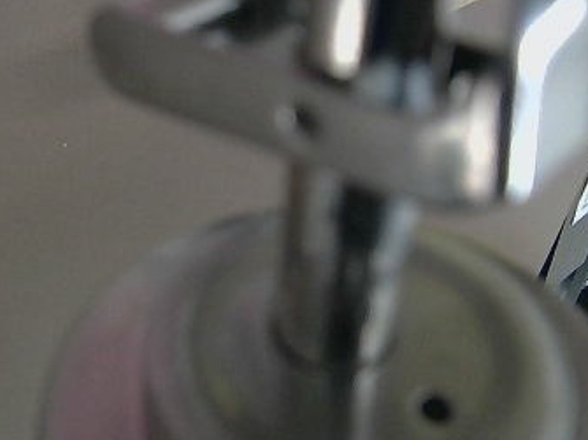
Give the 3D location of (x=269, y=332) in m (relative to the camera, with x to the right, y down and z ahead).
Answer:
(-0.004, 0.017, 0.127)

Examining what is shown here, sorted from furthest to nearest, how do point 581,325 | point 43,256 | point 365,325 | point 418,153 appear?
1. point 43,256
2. point 581,325
3. point 365,325
4. point 418,153

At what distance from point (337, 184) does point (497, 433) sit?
0.141 feet

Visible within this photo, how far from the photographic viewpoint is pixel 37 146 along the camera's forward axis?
26.6 centimetres

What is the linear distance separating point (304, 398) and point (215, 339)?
1.7cm

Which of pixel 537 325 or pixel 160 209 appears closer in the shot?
pixel 537 325

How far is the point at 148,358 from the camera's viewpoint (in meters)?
0.127

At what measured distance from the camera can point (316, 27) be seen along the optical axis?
9.6 cm

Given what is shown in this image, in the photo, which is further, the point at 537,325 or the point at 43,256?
the point at 43,256

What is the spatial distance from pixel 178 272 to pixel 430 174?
0.193 feet

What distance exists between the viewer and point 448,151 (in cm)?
9.6

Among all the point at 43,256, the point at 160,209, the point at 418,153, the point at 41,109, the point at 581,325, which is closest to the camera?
the point at 418,153

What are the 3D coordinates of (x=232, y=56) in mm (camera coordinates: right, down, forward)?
(-8, -21, 105)

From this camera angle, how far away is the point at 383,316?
0.393 ft

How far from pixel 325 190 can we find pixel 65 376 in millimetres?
56

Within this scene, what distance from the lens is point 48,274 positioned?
1.016 ft

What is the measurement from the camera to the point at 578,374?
135 mm

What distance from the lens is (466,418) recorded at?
0.120 m

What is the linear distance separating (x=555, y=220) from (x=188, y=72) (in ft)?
2.066

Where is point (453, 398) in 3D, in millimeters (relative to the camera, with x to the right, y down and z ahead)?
(23, 26, 123)

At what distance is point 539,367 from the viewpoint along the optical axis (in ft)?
0.424

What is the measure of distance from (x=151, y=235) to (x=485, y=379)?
232mm

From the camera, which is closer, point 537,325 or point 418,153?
point 418,153
